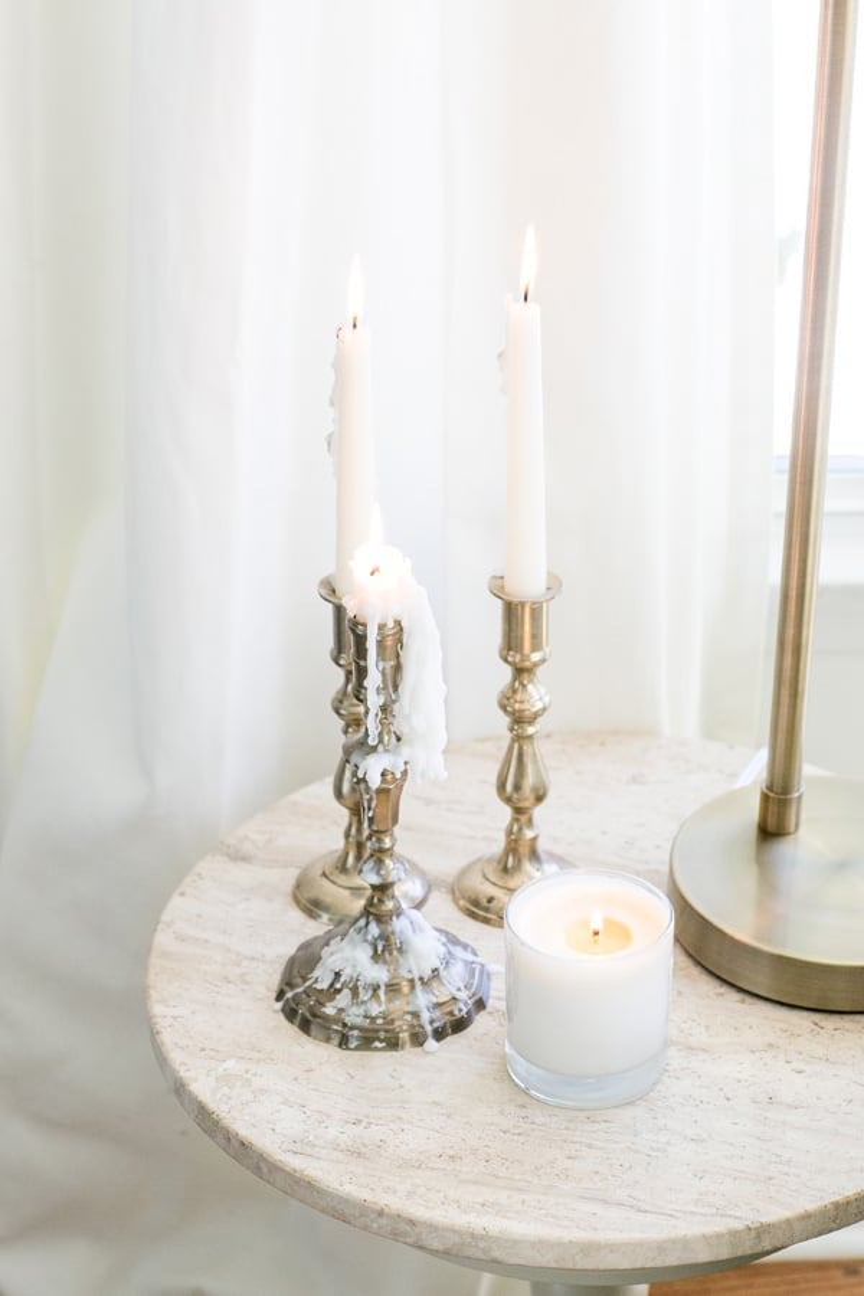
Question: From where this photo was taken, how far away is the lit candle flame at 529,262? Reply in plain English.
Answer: About 110.5 centimetres from the camera.

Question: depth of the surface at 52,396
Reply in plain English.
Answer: It's 134.9 centimetres away.

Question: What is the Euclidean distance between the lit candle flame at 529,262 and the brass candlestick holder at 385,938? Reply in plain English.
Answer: Roughly 32.2 centimetres.

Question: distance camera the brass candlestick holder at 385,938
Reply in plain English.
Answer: I'd say 108.0 centimetres.

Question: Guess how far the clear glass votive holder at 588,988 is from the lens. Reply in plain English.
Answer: 99.9 centimetres from the camera.

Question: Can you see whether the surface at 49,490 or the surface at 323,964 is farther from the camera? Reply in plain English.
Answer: Farther: the surface at 49,490

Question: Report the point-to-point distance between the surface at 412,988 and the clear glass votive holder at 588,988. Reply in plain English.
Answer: approx 10.8 centimetres

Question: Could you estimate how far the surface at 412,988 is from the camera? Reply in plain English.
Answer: 107.6 centimetres.

